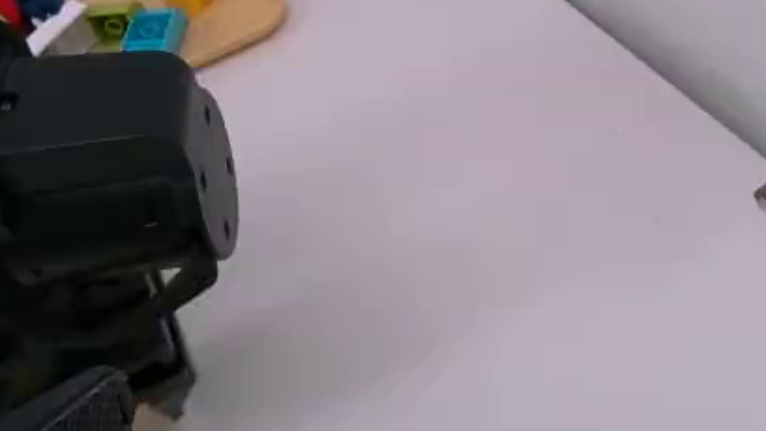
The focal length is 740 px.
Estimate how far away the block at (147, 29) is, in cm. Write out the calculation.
Actual size ≈ 4.0 cm
Edges: (128, 29), (184, 29)
Apparent size = 184 - 128 = 56 px
Depth = focal length * actual size / apparent size = 740 * 4.0 / 56 = 52.9 cm
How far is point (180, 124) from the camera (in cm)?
20.4
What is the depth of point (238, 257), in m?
0.436
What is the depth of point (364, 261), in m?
0.431
